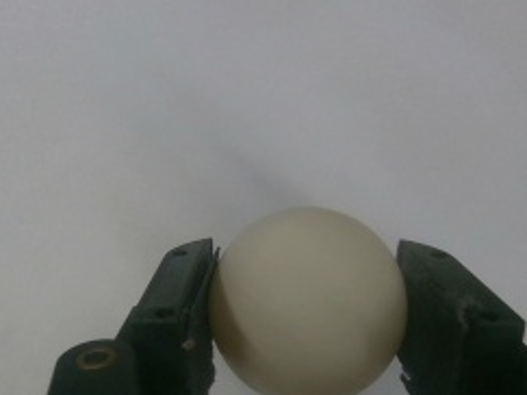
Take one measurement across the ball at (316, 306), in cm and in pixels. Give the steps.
Physical size ≈ 3.7 cm
Opposite edges: (211, 306), (406, 306)
Apparent size = 406 - 211 = 195 px
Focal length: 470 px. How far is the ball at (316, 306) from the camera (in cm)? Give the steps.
Depth = focal length * physical size / apparent size = 470 * 3.7 / 195 = 8.9 cm
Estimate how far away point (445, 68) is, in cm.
28.2
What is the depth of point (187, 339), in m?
0.076
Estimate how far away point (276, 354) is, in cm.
8.4
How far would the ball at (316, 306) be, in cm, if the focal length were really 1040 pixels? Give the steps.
Depth = focal length * physical size / apparent size = 1040 * 3.7 / 195 = 19.7 cm
